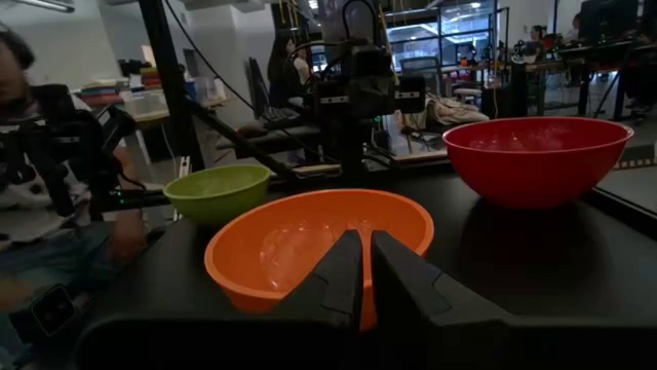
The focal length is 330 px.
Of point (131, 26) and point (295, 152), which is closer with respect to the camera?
point (295, 152)

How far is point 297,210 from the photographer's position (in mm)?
422

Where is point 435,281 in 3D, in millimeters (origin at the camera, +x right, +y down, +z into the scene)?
(22, 20, 70)

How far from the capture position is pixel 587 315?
0.983 feet

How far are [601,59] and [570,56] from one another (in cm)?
27.7

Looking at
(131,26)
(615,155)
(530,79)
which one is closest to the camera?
(615,155)

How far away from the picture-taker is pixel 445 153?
80.0 centimetres

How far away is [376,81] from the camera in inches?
21.82

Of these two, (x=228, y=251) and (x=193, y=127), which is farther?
(x=193, y=127)

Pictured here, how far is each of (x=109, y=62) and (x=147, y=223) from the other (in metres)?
4.431

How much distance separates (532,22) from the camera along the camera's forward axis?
4.181 m

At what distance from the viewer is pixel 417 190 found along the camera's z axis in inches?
25.47

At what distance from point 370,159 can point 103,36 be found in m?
4.620

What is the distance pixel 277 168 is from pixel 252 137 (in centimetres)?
41.2

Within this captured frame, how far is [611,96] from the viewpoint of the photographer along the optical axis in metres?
3.427

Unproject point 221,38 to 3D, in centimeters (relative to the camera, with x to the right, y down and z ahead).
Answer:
(-149.4, -204.2, 459.8)

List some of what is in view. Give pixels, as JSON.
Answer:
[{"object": "person", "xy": [25, 113]}]

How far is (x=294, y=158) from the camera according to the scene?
1.090 m
